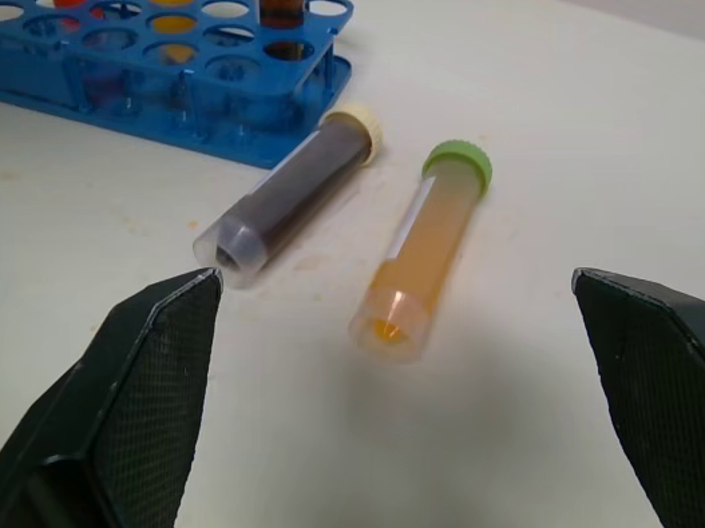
[request] The spot at (265,527) and the yellow tube at (423,249): which one is nearer to the camera?
[reply] The spot at (265,527).
[request] I want to know how far the spot at (268,2) is from the camera. Report lengths in centimetres.
[reply] About 29.0 centimetres.
[request] Range to the spot at (352,143) (centimetres)?
[reply] About 26.5 centimetres.
[request] What's the camera depth reading for the spot at (91,110) (centimetres)?
[reply] About 29.3 centimetres.
[request] What's the camera depth reading for the spot at (155,126) (centimetres)?
[reply] About 29.4 centimetres.
[request] What's the camera depth reading for the spot at (439,313) (centimetres)?
[reply] About 22.9 centimetres.
[request] Tell me the distance from the viewpoint to the spot at (182,209). Report lengths in centimetres.
[reply] About 26.0 centimetres.
[request] Estimate the distance that separates the yellow tube at (423,249) and the spot at (265,527). Report lengths in centimetres.
[reply] About 11.8 centimetres.
